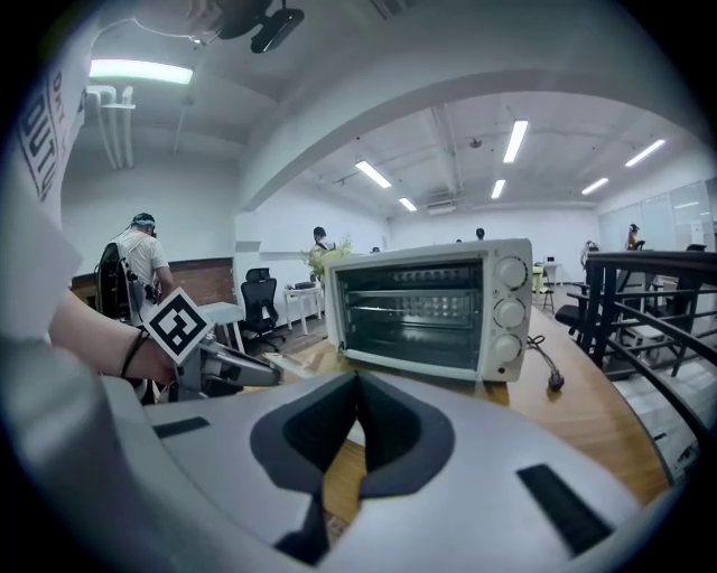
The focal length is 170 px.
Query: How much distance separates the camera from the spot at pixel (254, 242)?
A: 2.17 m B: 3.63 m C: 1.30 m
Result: A: 2.17 m
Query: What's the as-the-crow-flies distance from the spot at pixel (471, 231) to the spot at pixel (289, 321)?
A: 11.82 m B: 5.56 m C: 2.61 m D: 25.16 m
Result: B: 5.56 m
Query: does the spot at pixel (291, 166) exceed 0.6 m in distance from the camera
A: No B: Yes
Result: B: Yes
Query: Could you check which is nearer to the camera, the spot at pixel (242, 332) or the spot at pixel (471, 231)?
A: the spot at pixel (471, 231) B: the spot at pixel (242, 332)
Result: B: the spot at pixel (242, 332)
